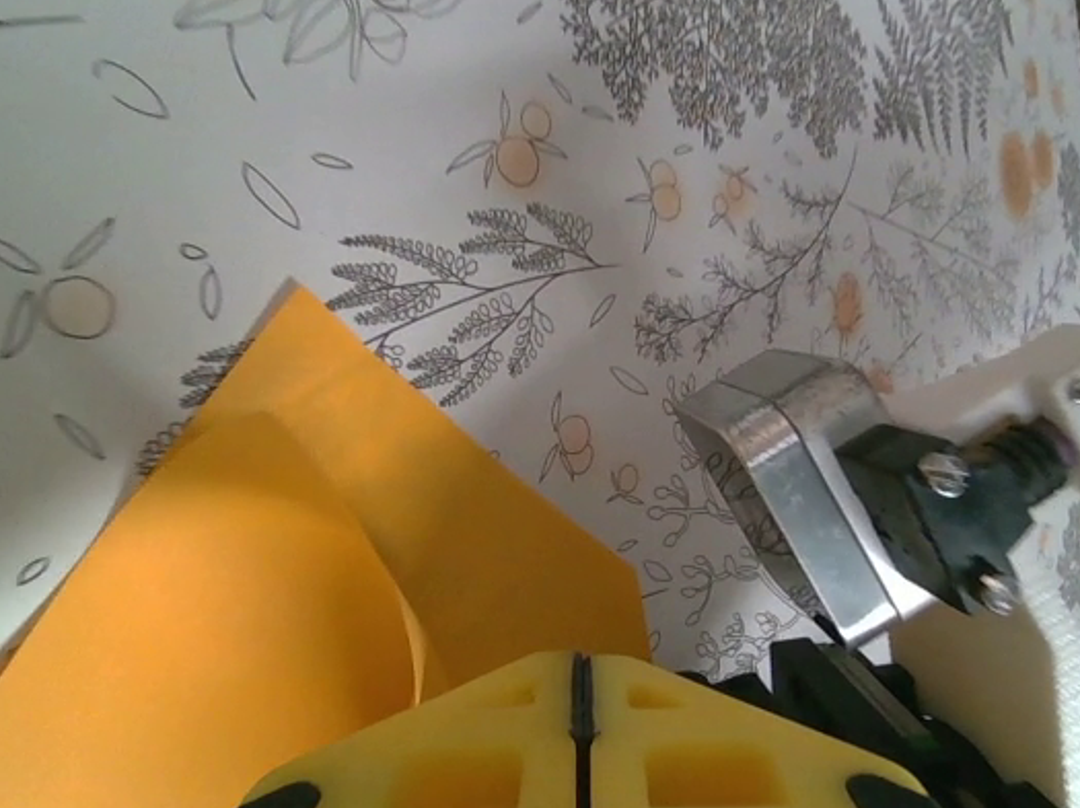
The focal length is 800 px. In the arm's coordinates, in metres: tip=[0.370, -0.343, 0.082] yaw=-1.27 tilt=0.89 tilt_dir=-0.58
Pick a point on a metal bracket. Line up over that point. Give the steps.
Metal bracket: pixel (807, 502)
Spot straight below the gripper: (334, 617)
Error right in the image ≈ 0.039 m
Error up in the image ≈ 0.020 m
Image right, in the arm's axes = (cos(yaw), sin(yaw)) = (cos(-1.27), sin(-1.27)) = (0.296, -0.955)
Image up, in the arm's axes = (-sin(yaw), cos(yaw)) = (0.955, 0.296)
Move = error right × image right + error up × image up = 0.039 × (0.296, -0.955) + 0.020 × (0.955, 0.296) = (0.031, -0.031) m
Goal = tip + move = (0.370, -0.343) + (0.031, -0.031) = (0.401, -0.374) m
Length of the move = √(0.031² + (-0.031)²) = 0.044 m
Already lined up (within 0.02 m)? 0.044 ≥ 0.02, so no
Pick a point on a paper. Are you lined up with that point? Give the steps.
Paper: pixel (210, 605)
Spot straight below the gripper: (334, 617)
Error right in the image ≈ -0.021 m
Error up in the image ≈ 0.006 m
Image right, in the arm's axes = (cos(yaw), sin(yaw)) = (cos(-1.27), sin(-1.27)) = (0.296, -0.955)
Image up, in the arm's axes = (-sin(yaw), cos(yaw)) = (0.955, 0.296)
Move = error right × image right + error up × image up = -0.021 × (0.296, -0.955) + 0.006 × (0.955, 0.296) = (0.000, 0.022) m
Goal = tip + move = (0.370, -0.343) + (0.000, 0.022) = (0.370, -0.321) m
Length of the move = √(0.000² + 0.022²) = 0.022 m
Lined up (within 0.02 m)? 0.022 ≥ 0.02, so no
